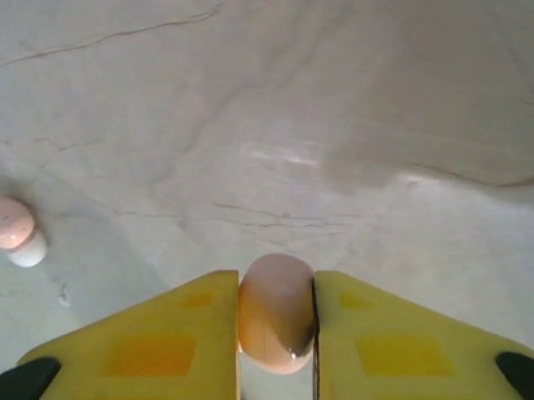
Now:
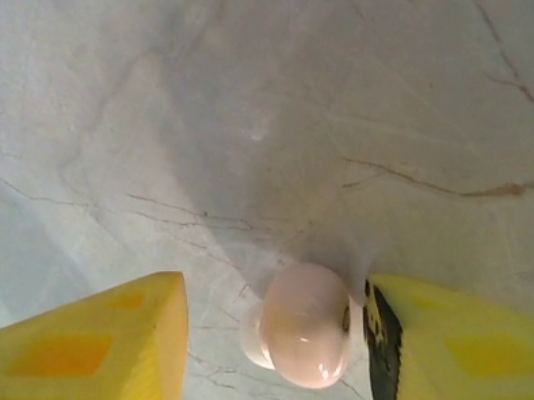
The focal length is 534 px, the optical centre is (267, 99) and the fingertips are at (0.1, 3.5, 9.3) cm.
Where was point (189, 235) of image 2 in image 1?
[269, 235]
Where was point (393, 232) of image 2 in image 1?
[446, 218]
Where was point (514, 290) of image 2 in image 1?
out of view
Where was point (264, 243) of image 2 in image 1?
[337, 236]
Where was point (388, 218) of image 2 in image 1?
[442, 207]
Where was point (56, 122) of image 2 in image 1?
[151, 147]
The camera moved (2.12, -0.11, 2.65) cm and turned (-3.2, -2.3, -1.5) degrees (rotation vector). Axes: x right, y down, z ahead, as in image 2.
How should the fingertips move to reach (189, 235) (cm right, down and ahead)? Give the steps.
Same point in image 1: (269, 235)
Lens distortion: small
Without the rotation = (269, 235) rotated by (3.2, 2.3, 1.5) degrees = (287, 204)
Disparity in x = 287 − 189 = 98 px
Pixels from centre = 287 − 267 = 20 px
Depth = (focal length × move right − pixels from centre × move ahead) ÷ disparity = (534 × 2.12 − 20 × 2.65) ÷ 98 = (1132.08 − 53) ÷ 98 = 1079.08 ÷ 98 = 11.0 cm
Right of the camera = (x − centre x) × depth ÷ focal length = (189 − 267) × 11.0 ÷ 534 = -1.6 cm
Down from the camera = (y − centre y) × depth ÷ focal length = (235 − 99) × 11.0 ÷ 534 = 2.8 cm
Offset = (right, down, depth) − fingertips = (-1.6, 2.8, 11.0) − (0.1, 3.5, 9.3) = (-1.7, -0.7, 1.7) cm
Would closing now pinch that exact spot? no
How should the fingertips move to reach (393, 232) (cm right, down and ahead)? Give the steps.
Same point in image 1: (446, 218)
Lens distortion: small
Without the rotation = (446, 218) rotated by (3.2, 2.3, 1.5) degrees = (465, 193)
Disparity in x = 465 − 393 = 72 px
Pixels from centre = 465 − 267 = 198 px
Depth = (focal length × move right − pixels from centre × move ahead) ÷ disparity = (534 × 2.12 − 198 × 2.65) ÷ 72 = (1132.08 − 524.7) ÷ 72 = 607.38 ÷ 72 = 8.4 cm
Right of the camera = (x − centre x) × depth ÷ focal length = (393 − 267) × 8.4 ÷ 534 = 2.0 cm
Down from the camera = (y − centre y) × depth ÷ focal length = (232 − 99) × 8.4 ÷ 534 = 2.1 cm
Offset = (right, down, depth) − fingertips = (2.0, 2.1, 8.4) − (0.1, 3.5, 9.3) = (1.9, -1.4, -0.9) cm
Would closing now pinch that exact spot? maybe
